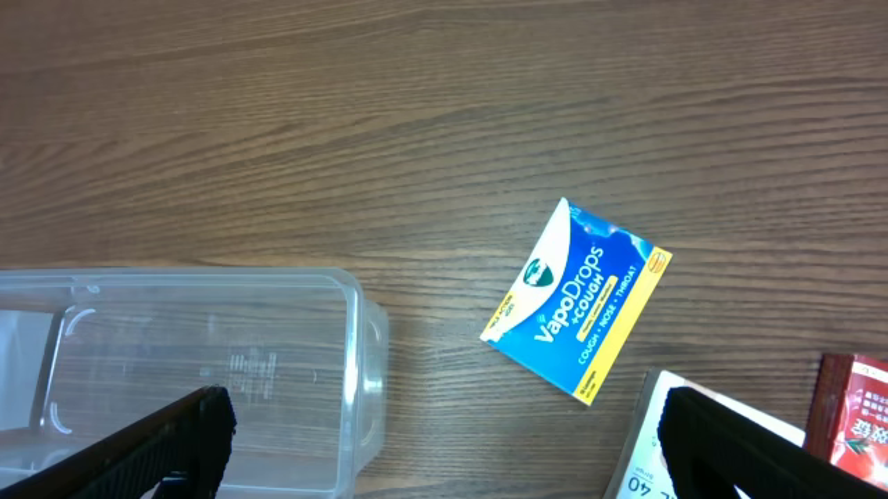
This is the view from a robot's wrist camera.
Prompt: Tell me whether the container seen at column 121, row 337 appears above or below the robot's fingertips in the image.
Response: The container seen at column 121, row 337 appears above the robot's fingertips in the image.

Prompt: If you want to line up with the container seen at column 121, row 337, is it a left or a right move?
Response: From what I can see, left.

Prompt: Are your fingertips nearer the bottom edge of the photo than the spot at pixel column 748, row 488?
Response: No.

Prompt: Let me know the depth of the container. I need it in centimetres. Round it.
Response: Roughly 38 centimeters.

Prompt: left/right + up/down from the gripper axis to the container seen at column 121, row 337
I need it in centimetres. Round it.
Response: Move the gripper 27 centimeters left and 15 centimeters down.

